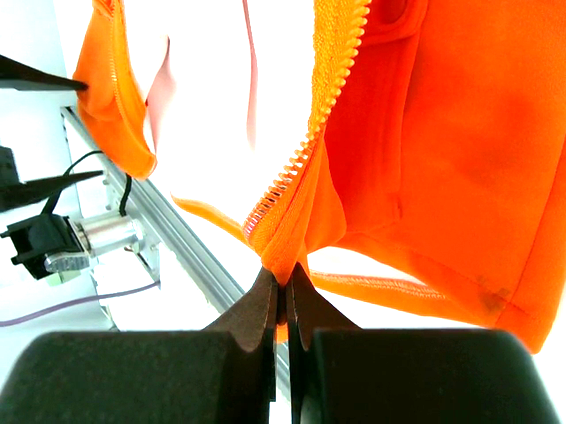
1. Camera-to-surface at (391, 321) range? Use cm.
24.7
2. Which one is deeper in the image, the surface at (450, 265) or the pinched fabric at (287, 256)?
surface at (450, 265)
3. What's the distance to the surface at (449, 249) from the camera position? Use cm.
18.8
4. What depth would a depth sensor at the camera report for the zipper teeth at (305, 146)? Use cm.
11.7
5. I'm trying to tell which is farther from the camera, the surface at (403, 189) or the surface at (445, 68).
surface at (403, 189)
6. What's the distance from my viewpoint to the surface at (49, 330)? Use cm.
114.7
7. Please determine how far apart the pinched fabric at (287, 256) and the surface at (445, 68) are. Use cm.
11.8
